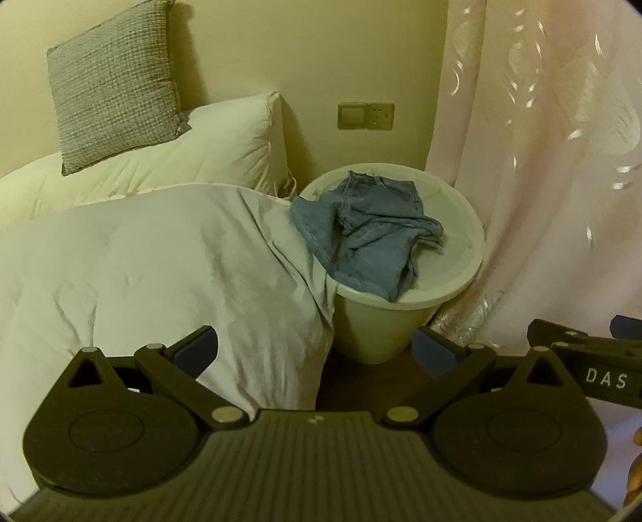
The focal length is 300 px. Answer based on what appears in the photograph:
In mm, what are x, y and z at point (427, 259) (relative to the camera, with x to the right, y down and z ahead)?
(254, -1, 676)

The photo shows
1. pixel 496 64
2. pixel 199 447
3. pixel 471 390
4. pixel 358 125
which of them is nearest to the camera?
pixel 199 447

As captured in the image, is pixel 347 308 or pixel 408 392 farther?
pixel 408 392

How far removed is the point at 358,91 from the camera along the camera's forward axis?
834 millimetres

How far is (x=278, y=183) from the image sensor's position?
93.6cm

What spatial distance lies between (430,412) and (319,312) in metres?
0.59

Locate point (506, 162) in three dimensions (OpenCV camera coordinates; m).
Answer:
(0.399, -0.206, 0.525)

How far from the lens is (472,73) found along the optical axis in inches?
23.23

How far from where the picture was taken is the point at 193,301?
1.591 feet

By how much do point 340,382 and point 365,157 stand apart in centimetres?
81.7

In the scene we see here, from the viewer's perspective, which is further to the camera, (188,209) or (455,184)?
(455,184)

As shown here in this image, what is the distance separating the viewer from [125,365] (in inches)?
3.05

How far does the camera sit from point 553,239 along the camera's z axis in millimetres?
428

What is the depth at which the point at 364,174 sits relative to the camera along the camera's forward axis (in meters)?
0.86

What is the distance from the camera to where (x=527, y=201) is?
0.53 meters

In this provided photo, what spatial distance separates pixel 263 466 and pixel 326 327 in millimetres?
624

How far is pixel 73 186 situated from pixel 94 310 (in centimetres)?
55.9

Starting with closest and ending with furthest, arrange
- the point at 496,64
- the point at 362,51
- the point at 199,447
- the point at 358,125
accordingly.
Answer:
1. the point at 199,447
2. the point at 496,64
3. the point at 362,51
4. the point at 358,125

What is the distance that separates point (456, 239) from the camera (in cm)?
72.5

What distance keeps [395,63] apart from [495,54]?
36.2cm

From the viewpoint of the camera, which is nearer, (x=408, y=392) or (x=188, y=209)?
(x=188, y=209)

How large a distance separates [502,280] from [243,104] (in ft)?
2.79

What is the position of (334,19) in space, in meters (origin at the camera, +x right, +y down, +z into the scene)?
(0.043, -0.679, 0.645)
